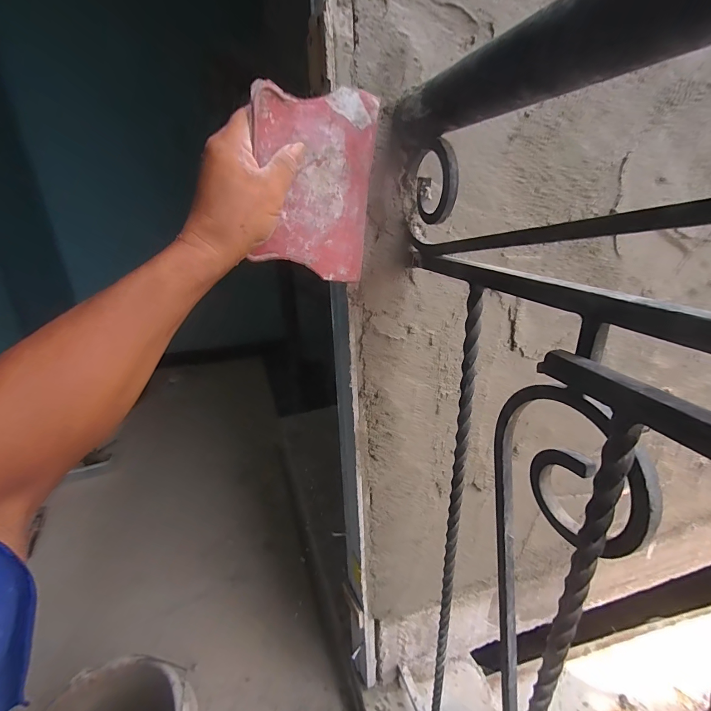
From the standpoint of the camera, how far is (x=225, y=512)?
3.990 feet

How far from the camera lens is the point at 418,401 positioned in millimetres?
491

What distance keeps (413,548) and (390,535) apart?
0.052m

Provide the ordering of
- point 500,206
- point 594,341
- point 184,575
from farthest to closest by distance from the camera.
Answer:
point 184,575 → point 500,206 → point 594,341

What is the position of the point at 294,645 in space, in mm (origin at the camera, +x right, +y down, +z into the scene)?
(-144, 688, 856)

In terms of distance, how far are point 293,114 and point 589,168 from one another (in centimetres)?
35.7

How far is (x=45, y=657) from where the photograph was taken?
0.829 meters

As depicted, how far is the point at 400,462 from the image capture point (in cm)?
52.0

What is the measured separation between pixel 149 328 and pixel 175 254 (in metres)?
0.057

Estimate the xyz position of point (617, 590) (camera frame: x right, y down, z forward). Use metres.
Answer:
(0.600, 0.537, 0.827)

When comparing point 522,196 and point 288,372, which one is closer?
point 522,196

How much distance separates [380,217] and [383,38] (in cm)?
15.3

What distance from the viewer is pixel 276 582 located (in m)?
1.003

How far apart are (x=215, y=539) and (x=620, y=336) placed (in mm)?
1164

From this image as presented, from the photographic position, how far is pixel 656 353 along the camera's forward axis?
0.606 metres

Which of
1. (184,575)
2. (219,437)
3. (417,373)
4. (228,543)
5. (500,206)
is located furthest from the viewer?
(219,437)

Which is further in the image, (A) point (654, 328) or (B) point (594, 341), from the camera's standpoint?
(B) point (594, 341)

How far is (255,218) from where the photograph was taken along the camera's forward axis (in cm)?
28.1

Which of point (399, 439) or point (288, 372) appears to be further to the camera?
point (288, 372)

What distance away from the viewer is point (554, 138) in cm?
41.5

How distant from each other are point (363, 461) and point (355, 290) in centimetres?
23.8

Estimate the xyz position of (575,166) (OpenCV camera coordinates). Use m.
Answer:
(0.262, -0.225, 0.430)

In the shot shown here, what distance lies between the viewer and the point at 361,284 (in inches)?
16.00
